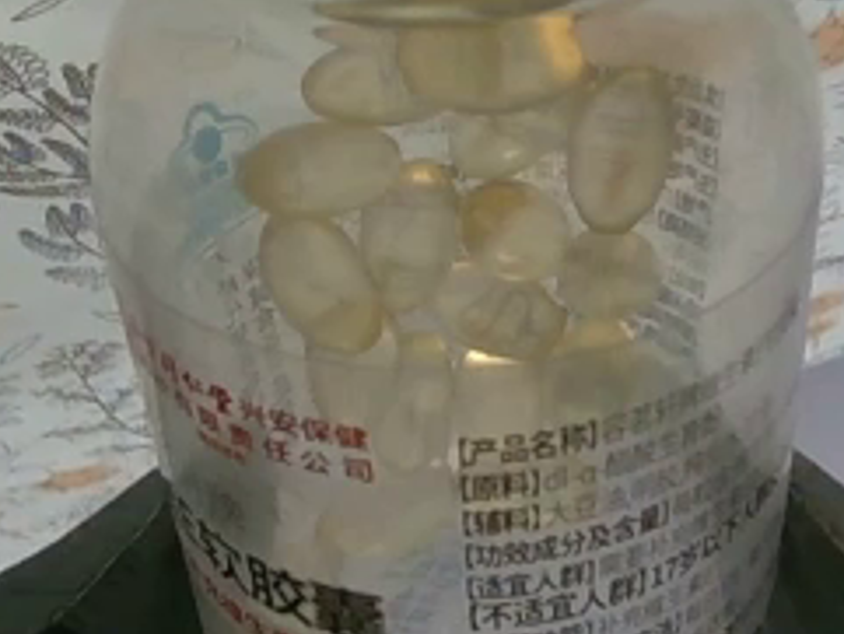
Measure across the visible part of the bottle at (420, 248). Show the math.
True size: about 4.5 cm
Edges: (106, 248), (810, 248)
Size in the image = 810 - 106 = 704 px
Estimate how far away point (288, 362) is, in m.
0.079
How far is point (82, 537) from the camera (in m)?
0.108
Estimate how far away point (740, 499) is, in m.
0.094
